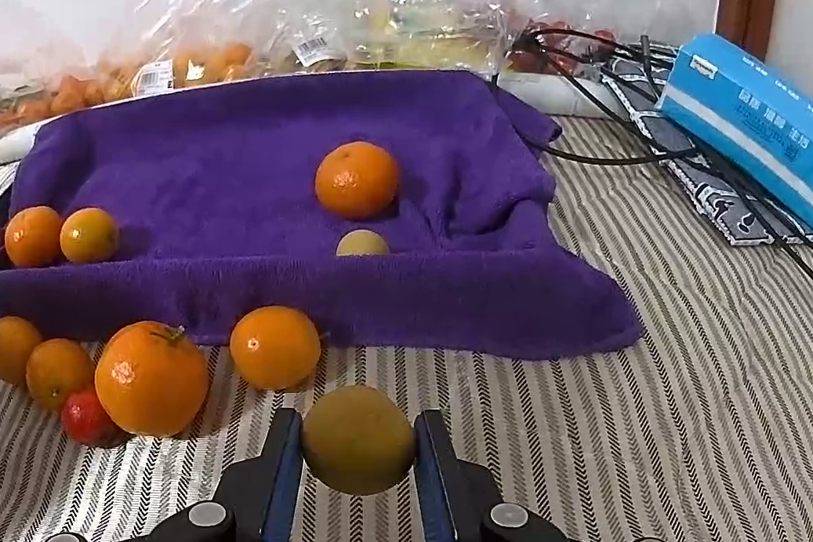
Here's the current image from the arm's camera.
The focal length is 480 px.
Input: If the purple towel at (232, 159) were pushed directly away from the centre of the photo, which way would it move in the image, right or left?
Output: left
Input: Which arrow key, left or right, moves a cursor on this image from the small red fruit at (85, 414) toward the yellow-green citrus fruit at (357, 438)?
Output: right
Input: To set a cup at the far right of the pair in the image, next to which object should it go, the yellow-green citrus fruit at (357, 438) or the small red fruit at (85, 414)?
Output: the yellow-green citrus fruit
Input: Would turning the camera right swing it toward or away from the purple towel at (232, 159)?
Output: away from
